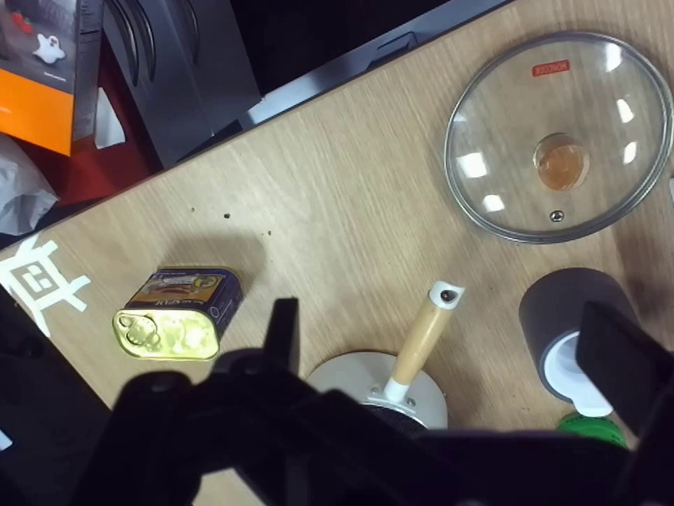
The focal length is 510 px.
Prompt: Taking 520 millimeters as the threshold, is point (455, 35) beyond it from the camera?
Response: No.

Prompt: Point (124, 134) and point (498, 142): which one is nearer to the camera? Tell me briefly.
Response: Point (498, 142).

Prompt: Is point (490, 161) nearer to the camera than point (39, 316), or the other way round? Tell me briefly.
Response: Point (490, 161).

